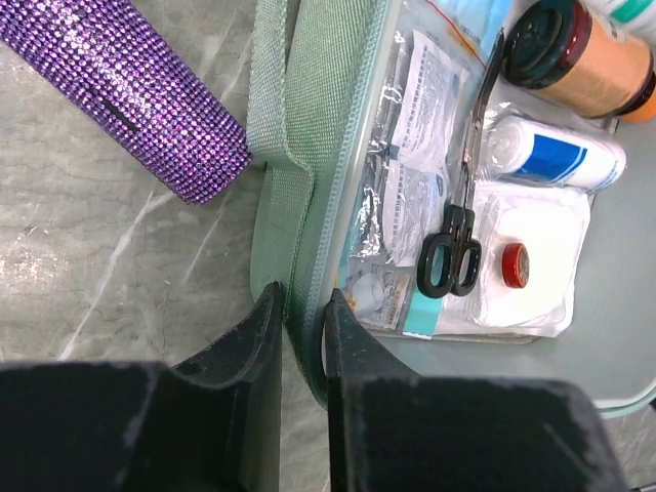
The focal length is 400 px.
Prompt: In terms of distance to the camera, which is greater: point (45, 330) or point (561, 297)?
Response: Point (561, 297)

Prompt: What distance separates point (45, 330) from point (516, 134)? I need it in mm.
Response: 238 mm

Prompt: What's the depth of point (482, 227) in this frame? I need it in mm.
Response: 226 mm

